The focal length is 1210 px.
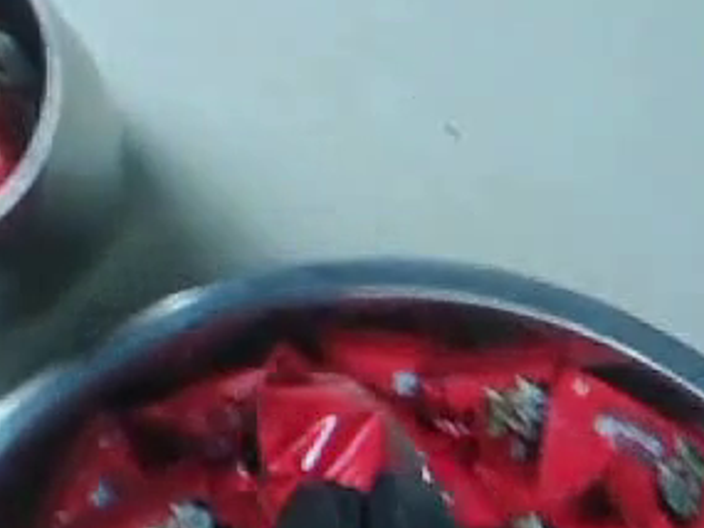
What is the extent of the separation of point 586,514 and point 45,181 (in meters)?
0.12

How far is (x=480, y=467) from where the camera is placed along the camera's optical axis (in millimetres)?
255

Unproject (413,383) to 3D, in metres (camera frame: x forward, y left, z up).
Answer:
(0.256, -0.013, -0.025)

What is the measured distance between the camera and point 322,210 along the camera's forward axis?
0.29 meters

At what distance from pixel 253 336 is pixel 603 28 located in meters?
0.12

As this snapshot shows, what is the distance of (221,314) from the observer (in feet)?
0.81

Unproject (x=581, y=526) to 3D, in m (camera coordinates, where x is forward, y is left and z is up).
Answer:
(0.247, -0.046, -0.053)

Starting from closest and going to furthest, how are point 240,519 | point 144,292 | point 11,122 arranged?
point 11,122, point 240,519, point 144,292

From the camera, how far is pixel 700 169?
0.29 m

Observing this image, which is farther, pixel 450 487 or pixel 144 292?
pixel 144 292

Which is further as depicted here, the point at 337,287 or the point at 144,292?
the point at 144,292

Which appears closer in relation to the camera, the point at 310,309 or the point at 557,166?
the point at 310,309

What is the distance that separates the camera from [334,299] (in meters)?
0.25

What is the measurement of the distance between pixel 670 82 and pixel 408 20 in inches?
2.62

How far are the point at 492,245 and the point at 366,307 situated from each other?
5.1 cm

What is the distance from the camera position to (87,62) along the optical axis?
0.23 m

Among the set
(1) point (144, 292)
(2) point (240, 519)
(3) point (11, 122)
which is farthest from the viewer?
(1) point (144, 292)

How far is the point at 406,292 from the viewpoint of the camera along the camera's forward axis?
0.25m

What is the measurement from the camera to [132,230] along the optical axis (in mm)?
286

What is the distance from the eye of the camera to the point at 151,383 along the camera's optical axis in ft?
0.82

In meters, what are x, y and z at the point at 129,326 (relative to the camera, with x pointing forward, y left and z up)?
(0.246, 0.045, -0.013)

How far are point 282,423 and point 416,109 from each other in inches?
3.54

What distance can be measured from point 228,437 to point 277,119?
0.08 metres
